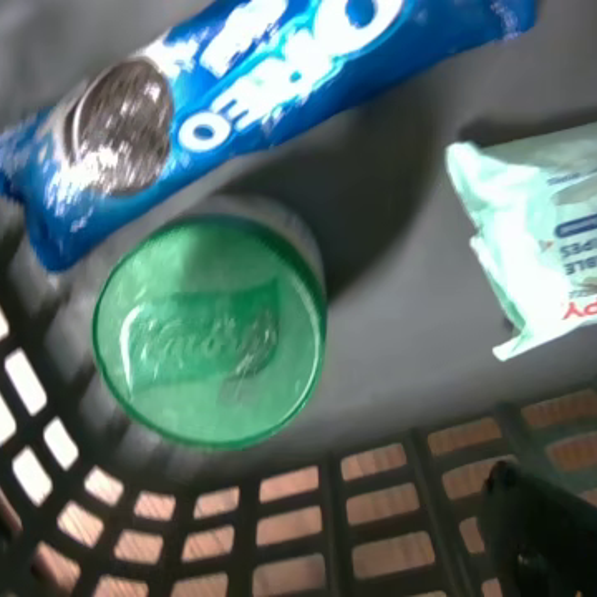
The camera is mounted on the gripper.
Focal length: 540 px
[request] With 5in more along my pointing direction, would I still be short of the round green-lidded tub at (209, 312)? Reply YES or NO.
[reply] NO
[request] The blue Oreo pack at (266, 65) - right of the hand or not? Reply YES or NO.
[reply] YES
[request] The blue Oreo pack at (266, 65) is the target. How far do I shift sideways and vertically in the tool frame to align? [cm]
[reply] Right by 1.6cm and up by 6.3cm
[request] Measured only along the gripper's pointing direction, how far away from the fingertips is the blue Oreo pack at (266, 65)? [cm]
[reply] Around 12.6cm
